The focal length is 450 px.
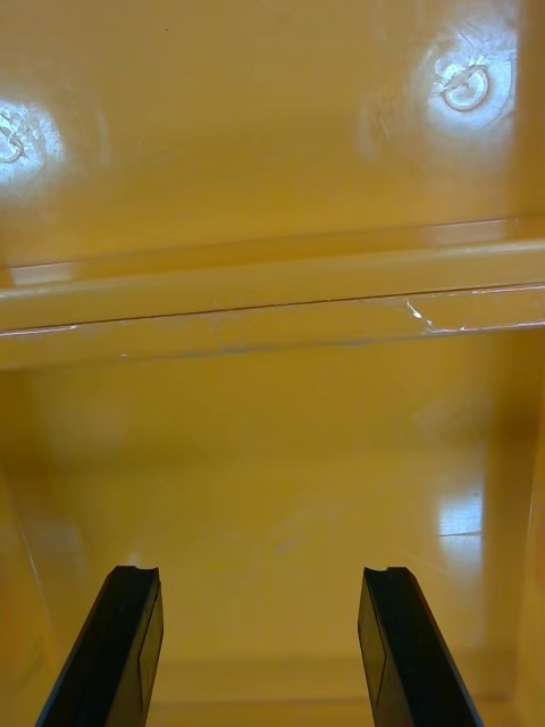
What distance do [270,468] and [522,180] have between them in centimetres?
18.9

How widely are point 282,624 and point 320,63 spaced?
310 millimetres

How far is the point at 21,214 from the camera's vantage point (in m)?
0.21

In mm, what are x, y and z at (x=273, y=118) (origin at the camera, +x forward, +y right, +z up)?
(197, 4, 108)

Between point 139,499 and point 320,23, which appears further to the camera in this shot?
point 139,499

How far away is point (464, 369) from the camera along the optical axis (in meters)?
0.23

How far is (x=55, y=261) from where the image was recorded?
220 mm

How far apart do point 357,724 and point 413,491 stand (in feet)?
0.58

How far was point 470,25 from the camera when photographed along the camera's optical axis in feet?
0.60

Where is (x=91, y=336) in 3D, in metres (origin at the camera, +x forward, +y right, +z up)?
(0.163, -0.063, 0.010)

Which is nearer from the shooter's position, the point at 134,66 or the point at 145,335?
the point at 145,335

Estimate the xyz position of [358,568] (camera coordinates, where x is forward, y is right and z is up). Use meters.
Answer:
(0.269, 0.058, -0.124)

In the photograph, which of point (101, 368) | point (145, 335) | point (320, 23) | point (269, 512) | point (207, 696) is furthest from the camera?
point (207, 696)

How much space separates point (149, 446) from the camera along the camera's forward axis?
24.9cm

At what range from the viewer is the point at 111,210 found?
0.21 meters

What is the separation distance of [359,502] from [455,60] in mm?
220

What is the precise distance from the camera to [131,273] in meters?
0.16

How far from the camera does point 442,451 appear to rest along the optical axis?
244 mm

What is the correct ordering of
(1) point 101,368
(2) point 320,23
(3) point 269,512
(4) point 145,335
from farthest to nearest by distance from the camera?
(3) point 269,512 > (1) point 101,368 > (2) point 320,23 > (4) point 145,335

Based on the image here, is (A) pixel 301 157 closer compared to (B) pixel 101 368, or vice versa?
(A) pixel 301 157

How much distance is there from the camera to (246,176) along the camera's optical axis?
8.07 inches

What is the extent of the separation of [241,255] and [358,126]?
7.9 centimetres

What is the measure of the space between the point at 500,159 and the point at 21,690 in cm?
38.4
